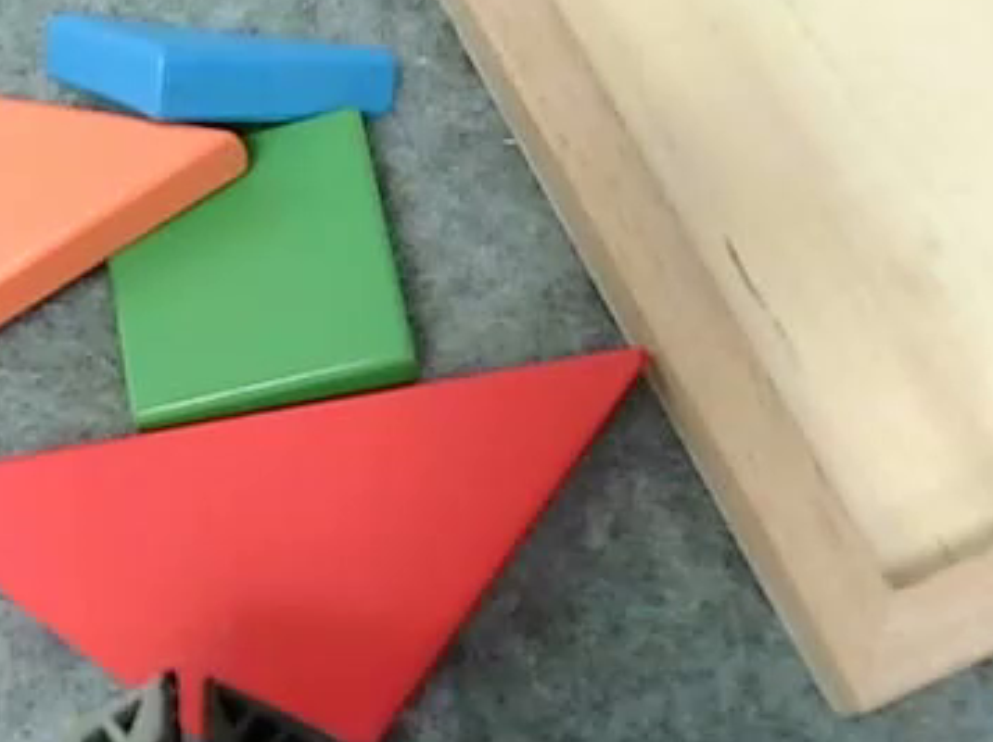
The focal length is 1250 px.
Would the red triangle be in the half of this photo touching the neighbouring image if the neighbour went on the left?
yes
Is a left pan the correct fix for the red triangle being off-centre?
yes
